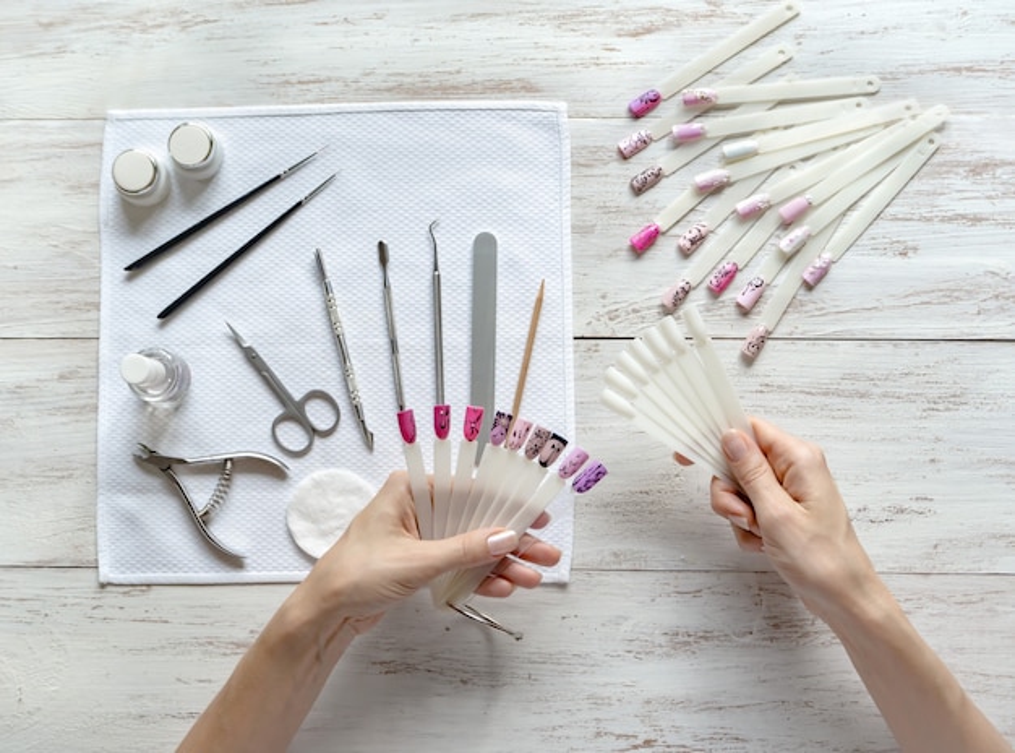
<question>From end to end, how long is the manicure scissors? Give it in centimetres.</question>
<answer>9.1</answer>
<question>5cm wide hole, the pump dispenser bottle pass or not
Reply YES or NO.</question>
<answer>YES.</answer>
<question>Give me the depth of the pump dispenser bottle. Give it in centimetres.</question>
<answer>79.7</answer>
